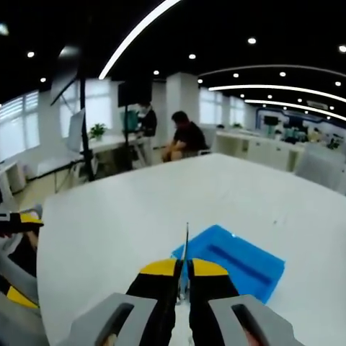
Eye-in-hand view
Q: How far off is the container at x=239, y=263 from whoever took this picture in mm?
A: 242mm.
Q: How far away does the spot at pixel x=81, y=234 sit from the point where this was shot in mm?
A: 336mm.
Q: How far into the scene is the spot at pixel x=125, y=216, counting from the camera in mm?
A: 418mm.
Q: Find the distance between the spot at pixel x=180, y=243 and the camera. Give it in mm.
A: 319mm.
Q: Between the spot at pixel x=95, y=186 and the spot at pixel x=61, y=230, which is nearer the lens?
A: The spot at pixel x=61, y=230.
